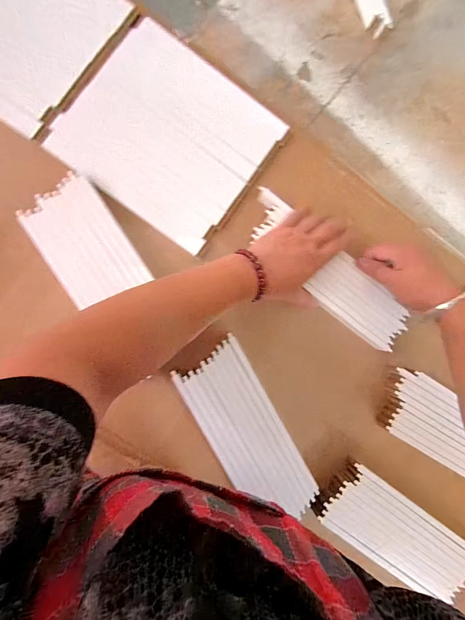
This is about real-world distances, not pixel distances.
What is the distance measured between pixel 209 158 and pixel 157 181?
0.250 ft

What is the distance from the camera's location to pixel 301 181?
1.366ft

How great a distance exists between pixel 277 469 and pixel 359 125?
49.8 cm

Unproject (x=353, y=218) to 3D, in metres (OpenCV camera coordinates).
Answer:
(0.172, -0.129, 0.417)

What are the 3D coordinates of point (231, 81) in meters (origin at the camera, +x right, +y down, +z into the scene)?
(-0.002, -0.311, 0.399)

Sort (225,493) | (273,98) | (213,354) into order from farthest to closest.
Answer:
(273,98) → (213,354) → (225,493)

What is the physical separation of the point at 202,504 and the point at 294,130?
17.87 inches

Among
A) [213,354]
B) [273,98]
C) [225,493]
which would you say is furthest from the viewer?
[273,98]

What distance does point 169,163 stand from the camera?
39.0 cm

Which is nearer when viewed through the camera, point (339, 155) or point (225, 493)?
point (225, 493)

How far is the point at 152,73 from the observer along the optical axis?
385 millimetres

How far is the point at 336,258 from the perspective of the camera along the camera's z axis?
1.286 feet

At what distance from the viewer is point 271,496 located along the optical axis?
1.250ft

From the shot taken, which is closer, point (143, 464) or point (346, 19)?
point (143, 464)

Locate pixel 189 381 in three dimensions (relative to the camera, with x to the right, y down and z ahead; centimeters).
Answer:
(-5.4, 9.1, 37.1)

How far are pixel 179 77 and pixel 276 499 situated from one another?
56.6 centimetres

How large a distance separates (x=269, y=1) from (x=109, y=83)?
0.862 ft

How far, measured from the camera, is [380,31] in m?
0.423

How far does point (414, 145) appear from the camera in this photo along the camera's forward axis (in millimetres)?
443

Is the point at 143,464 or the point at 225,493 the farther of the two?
the point at 143,464

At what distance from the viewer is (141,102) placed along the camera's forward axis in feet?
1.263

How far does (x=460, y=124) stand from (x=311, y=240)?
33.7 centimetres

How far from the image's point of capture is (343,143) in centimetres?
42.7
